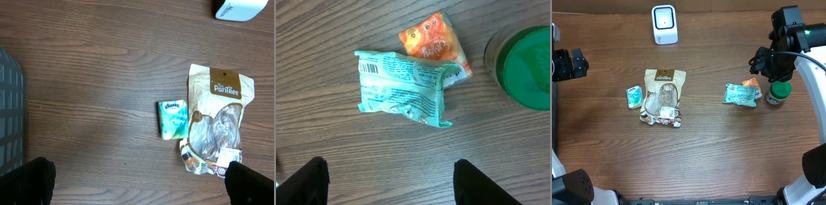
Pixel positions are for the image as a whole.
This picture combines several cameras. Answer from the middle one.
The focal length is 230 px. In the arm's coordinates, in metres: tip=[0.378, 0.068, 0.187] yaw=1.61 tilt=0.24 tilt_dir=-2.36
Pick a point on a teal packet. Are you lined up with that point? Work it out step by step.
Teal packet: at (402, 87)
Spot straight below the gripper: (421, 82)
Offset right in the picture ≈ -0.020 m
Offset up in the picture ≈ -0.009 m
Picture right, in the arm's axes = (cos(yaw), sin(yaw)) = (cos(1.61), sin(1.61)) = (-0.039, 0.999)
Picture up, in the arm's axes = (-sin(yaw), cos(yaw)) = (-0.999, -0.039)
Move = offset right × picture right + offset up × picture up = -0.020 × (-0.039, 0.999) + (-0.009) × (-0.999, -0.039) = (0.010, -0.020) m
New position = tip + move = (0.378, 0.068) + (0.010, -0.020) = (0.388, 0.048) m
Distance to move = √(0.010² + (-0.020)²) = 0.022 m
Lined up (within 0.02 m)? 0.022 ≥ 0.02, so no
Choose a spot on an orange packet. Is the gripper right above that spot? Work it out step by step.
Orange packet: at (431, 41)
Spot straight below the gripper: (421, 82)
Offset right in the picture ≈ 0.009 m
Offset up in the picture ≈ 0.039 m
Picture right, in the arm's axes = (cos(yaw), sin(yaw)) = (cos(1.61), sin(1.61)) = (-0.039, 0.999)
Picture up, in the arm's axes = (-sin(yaw), cos(yaw)) = (-0.999, -0.039)
Move = offset right × picture right + offset up × picture up = 0.009 × (-0.039, 0.999) + 0.039 × (-0.999, -0.039) = (-0.039, 0.007) m
New position = tip + move = (0.378, 0.068) + (-0.039, 0.007) = (0.339, 0.075) m
Distance to move = √((-0.039)² + 0.007²) = 0.040 m
Lined up (within 0.02 m)? 0.040 ≥ 0.02, so no
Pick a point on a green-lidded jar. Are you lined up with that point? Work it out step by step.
Green-lidded jar: at (541, 66)
Spot straight below the gripper: (421, 82)
Offset right in the picture ≈ 0.094 m
Offset up in the picture ≈ 0.026 m
Picture right, in the arm's axes = (cos(yaw), sin(yaw)) = (cos(1.61), sin(1.61)) = (-0.039, 0.999)
Picture up, in the arm's axes = (-sin(yaw), cos(yaw)) = (-0.999, -0.039)
Move = offset right × picture right + offset up × picture up = 0.094 × (-0.039, 0.999) + 0.026 × (-0.999, -0.039) = (-0.030, 0.093) m
New position = tip + move = (0.378, 0.068) + (-0.030, 0.093) = (0.348, 0.161) m
Distance to move = √((-0.030)² + 0.093²) = 0.098 m
Lined up (within 0.02 m)? 0.098 ≥ 0.02, so no
